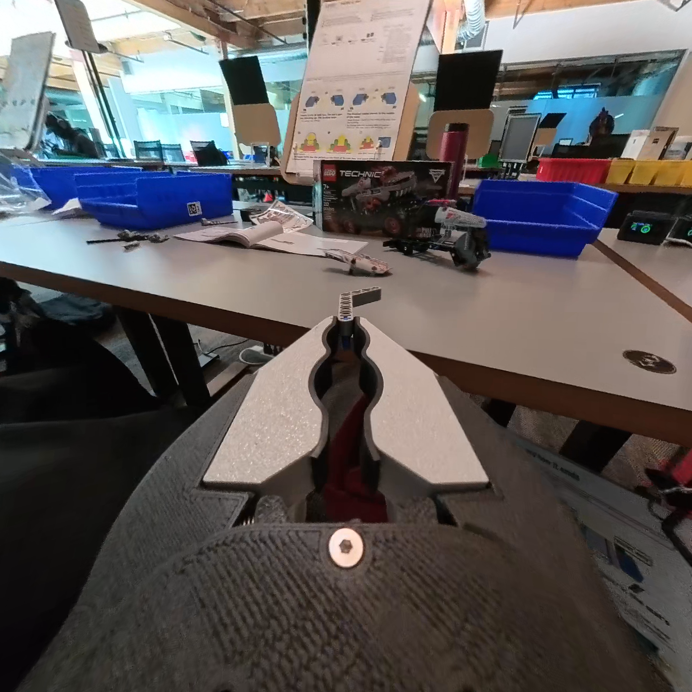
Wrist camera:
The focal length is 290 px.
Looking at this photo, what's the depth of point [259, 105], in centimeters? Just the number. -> 193
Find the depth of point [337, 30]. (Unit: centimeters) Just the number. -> 72
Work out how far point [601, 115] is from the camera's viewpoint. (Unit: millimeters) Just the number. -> 2662
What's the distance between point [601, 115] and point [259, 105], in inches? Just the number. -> 120
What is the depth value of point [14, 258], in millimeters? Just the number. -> 472
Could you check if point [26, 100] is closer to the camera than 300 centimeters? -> Yes
